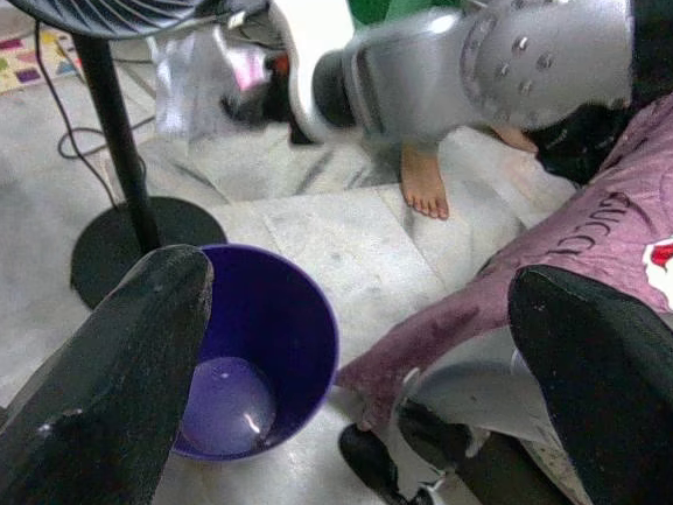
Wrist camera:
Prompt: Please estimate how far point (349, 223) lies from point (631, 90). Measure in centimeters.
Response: About 88.5 cm

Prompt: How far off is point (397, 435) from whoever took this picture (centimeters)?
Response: About 55.5 cm

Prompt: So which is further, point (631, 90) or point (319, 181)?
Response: Point (319, 181)

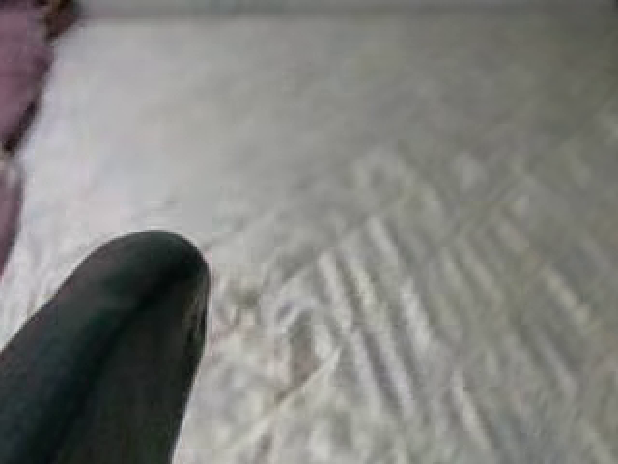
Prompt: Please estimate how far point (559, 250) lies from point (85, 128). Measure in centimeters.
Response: About 61.0 cm

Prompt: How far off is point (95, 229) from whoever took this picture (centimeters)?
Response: About 83.6 cm

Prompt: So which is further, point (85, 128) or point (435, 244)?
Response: Point (85, 128)

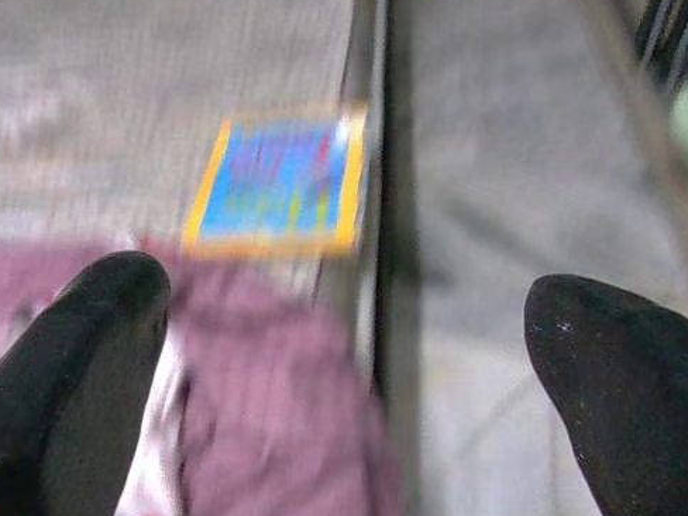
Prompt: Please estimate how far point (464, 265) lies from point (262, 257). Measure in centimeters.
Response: About 55.5 cm

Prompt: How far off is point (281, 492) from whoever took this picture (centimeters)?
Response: About 33.8 cm

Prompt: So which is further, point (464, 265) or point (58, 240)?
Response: Point (464, 265)

